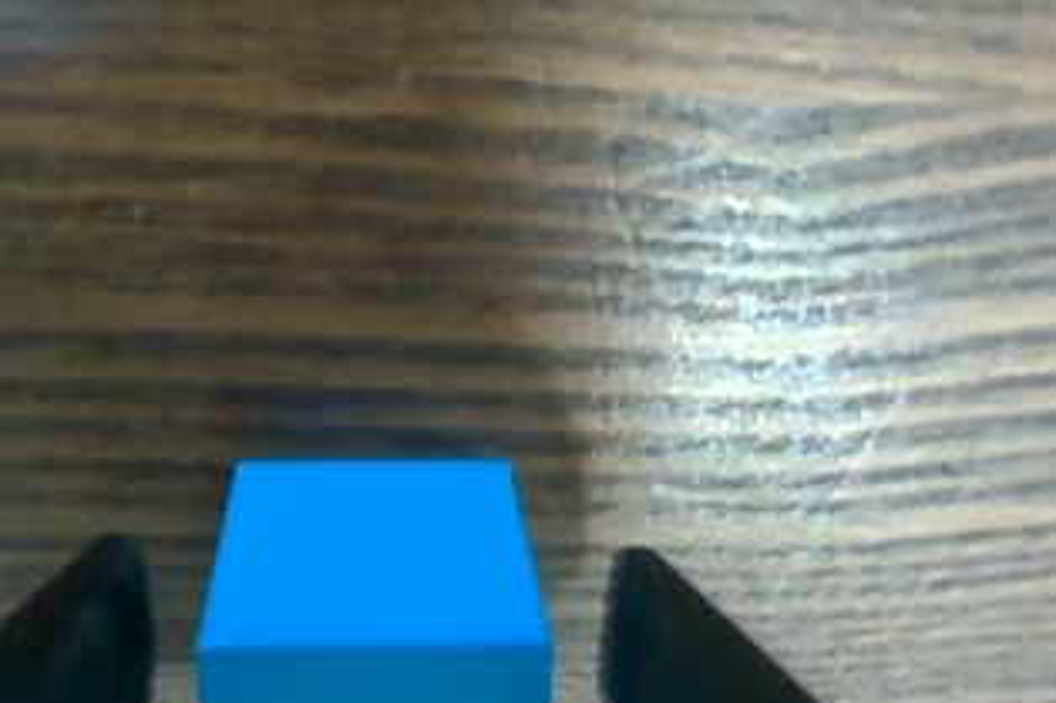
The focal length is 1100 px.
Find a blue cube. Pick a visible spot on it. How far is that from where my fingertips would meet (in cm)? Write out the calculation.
Where the fingertips would meet: at (375, 606), depth ~ 9.9 cm
Blue cube: at (371, 644), depth ~ 7.8 cm
Ahead = object depth - fingertip depth = 7.8 - 9.9 = -2.1 cm
Right of the fingertips ~ 0.0 cm
Down from the fingertips ~ -0.4 cm
Straight-line distance = sqrt(ahead**2 + right**2 + down**2) = sqrt((-2.1)**2 + 0.0**2 + (-0.4)**2) = 2.1 cm
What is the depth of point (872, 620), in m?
0.109
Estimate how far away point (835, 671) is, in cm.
11.1
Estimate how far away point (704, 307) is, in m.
0.099
